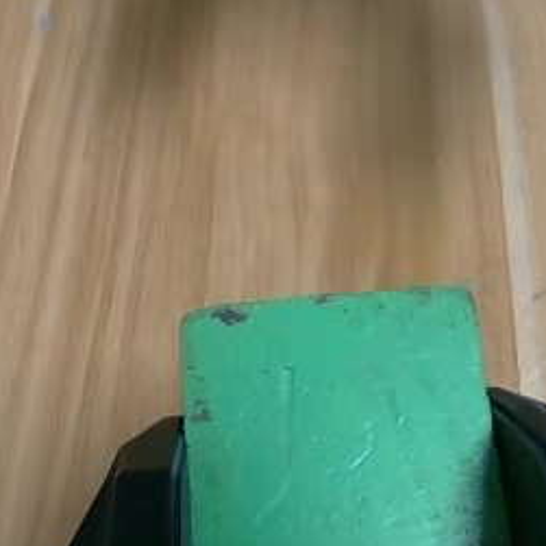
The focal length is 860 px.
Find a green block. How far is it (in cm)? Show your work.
Location: (344, 492)
Endpoints: (187, 465), (491, 440)
Size in pixels = √((491 - 187)² + (465 - 440)²) = 305 px
True size ≈ 4.1 cm
Depth = focal length × true size / size in pixels = 860 × 4.1 / 305 = 11.6 cm
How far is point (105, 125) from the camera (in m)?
0.250
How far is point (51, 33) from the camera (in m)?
0.260
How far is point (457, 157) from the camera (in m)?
0.250
